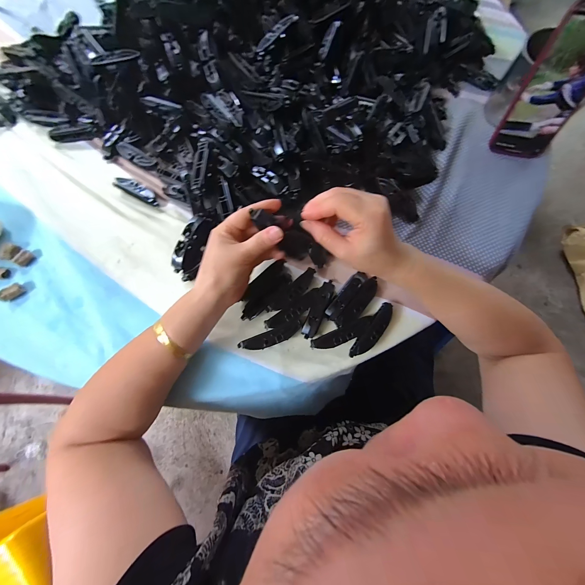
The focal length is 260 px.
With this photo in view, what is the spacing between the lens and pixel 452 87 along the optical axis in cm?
44.3

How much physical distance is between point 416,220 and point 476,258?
0.093 m

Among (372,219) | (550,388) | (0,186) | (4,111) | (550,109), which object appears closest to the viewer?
(372,219)

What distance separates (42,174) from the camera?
1.363 feet

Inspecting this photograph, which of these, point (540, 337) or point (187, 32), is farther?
point (187, 32)

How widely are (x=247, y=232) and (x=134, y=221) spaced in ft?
0.673

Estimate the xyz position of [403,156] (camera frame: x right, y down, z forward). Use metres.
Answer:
(0.161, -0.197, 0.381)

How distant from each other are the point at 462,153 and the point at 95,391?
0.580 metres

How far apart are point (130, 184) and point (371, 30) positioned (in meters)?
0.472

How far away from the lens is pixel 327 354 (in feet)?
1.056

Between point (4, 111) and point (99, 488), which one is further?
point (4, 111)

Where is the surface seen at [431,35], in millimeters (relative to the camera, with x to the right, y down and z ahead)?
(227, -422, 430)

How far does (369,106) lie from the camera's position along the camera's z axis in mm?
428

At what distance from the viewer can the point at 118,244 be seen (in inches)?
14.86

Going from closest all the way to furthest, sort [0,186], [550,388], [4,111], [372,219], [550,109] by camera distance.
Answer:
[372,219]
[550,388]
[550,109]
[0,186]
[4,111]

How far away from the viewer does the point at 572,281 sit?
1.154 m

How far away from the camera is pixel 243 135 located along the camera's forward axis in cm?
35.8

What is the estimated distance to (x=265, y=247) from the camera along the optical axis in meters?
0.275

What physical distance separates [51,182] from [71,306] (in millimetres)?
213

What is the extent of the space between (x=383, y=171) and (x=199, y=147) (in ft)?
0.853

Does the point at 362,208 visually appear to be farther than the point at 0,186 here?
No

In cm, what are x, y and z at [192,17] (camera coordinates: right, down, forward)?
(-14.4, -39.6, 37.9)

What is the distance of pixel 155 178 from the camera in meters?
0.401
